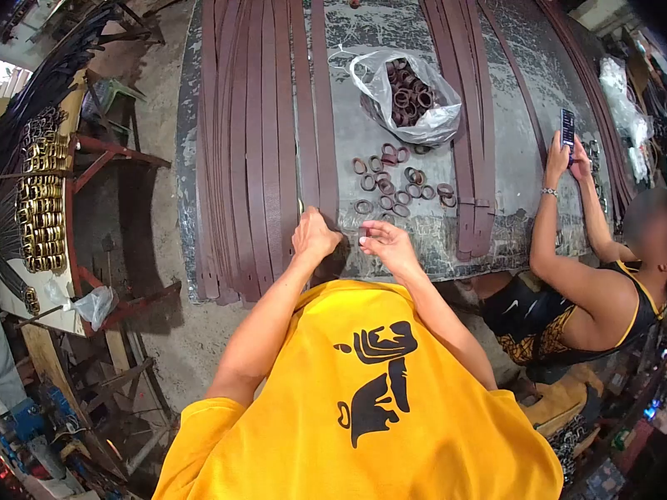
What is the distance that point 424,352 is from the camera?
0.270 metres

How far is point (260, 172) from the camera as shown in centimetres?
49.7

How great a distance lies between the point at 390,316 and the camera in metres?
0.346

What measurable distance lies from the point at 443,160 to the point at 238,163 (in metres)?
0.441

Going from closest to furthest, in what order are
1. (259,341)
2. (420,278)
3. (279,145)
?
(259,341)
(420,278)
(279,145)

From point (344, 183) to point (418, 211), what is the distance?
167 mm

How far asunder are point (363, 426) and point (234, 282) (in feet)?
1.352

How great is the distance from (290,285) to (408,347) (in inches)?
7.68

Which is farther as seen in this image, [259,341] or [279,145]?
[279,145]

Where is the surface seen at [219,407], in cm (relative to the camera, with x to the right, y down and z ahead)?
(-12.2, 17.0, 22.0)

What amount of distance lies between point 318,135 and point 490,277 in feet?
2.057

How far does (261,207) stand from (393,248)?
0.271 m

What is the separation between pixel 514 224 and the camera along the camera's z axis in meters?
0.518

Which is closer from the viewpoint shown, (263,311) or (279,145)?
(263,311)

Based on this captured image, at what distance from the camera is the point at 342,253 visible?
528 mm

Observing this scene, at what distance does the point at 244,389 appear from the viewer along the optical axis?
27.4cm

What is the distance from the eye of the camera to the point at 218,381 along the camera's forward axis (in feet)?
0.907

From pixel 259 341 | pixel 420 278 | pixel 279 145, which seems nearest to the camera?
pixel 259 341

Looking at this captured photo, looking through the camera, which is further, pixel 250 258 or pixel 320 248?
pixel 250 258

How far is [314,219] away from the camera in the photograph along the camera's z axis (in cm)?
45.4

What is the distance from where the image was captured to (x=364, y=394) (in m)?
0.226

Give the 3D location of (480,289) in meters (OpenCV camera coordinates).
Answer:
(0.454, 0.118, 0.693)

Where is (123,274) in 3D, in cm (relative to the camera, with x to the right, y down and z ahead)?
(-135.7, 15.0, 124.4)
